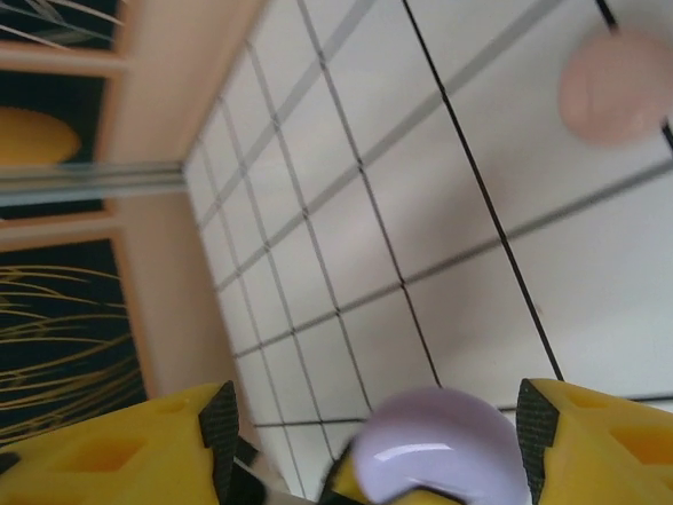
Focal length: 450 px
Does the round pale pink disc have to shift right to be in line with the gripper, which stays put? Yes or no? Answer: no
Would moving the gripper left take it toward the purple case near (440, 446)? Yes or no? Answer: no
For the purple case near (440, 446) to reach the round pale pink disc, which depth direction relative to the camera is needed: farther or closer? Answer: farther
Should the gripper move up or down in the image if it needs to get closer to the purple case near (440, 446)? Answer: down
